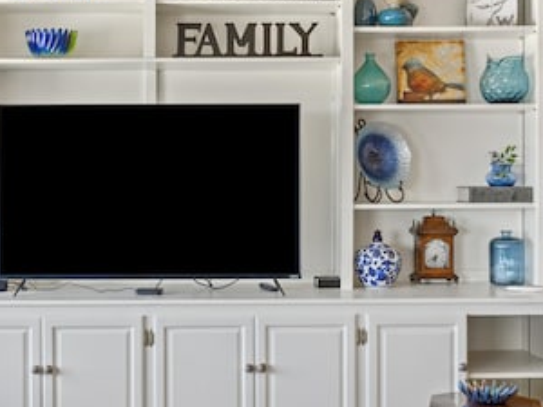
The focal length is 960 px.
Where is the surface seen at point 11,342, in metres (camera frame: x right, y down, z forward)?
(-1.01, 0.54, 3.67)

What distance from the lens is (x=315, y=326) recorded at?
12.5 ft

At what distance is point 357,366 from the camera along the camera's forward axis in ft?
12.5

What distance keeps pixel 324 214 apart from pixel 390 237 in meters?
0.31

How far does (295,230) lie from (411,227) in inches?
27.7

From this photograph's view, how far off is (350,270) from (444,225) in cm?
53

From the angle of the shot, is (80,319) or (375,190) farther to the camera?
(375,190)

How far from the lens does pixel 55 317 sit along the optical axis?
145 inches

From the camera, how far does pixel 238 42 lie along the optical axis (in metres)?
4.18

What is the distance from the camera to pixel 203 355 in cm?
375

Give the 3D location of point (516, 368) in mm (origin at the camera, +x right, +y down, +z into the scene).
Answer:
(981, 663, 4027)

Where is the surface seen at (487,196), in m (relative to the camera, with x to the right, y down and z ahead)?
(0.91, -0.03, 4.22)

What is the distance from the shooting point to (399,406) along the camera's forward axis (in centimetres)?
385

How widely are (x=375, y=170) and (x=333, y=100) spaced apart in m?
0.36

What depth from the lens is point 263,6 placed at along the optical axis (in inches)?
162

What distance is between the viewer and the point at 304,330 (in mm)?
3799

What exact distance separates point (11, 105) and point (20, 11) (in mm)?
555

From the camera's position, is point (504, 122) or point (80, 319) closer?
point (80, 319)

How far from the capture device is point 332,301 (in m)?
3.80

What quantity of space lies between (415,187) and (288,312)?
0.98 meters
